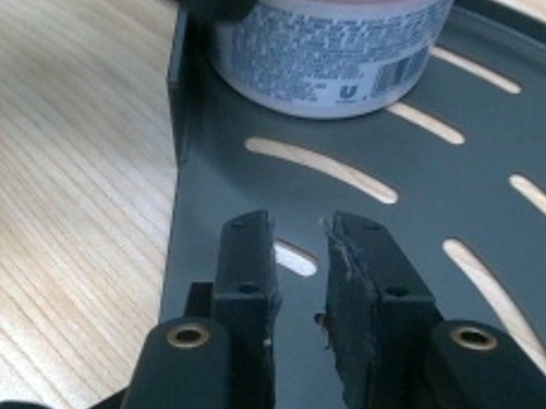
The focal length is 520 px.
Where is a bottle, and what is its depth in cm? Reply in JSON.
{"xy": [324, 53], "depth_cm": 16.6}
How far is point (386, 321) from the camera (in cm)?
7.4
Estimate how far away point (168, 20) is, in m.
0.22
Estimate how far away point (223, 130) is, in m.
0.19
